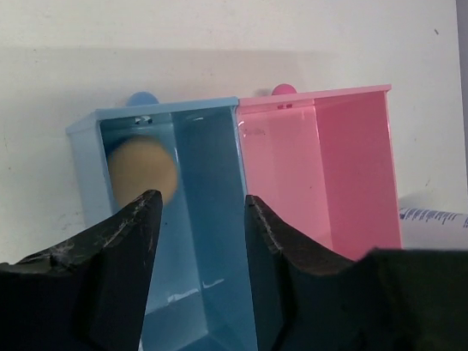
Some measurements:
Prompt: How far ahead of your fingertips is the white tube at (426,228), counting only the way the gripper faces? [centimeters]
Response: The white tube at (426,228): 8.0 cm.

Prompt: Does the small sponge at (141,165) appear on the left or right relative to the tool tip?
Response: Easy: left.

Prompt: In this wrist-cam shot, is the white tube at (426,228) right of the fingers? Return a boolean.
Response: true

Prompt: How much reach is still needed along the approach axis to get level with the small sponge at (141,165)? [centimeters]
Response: Close to 3.9 cm.

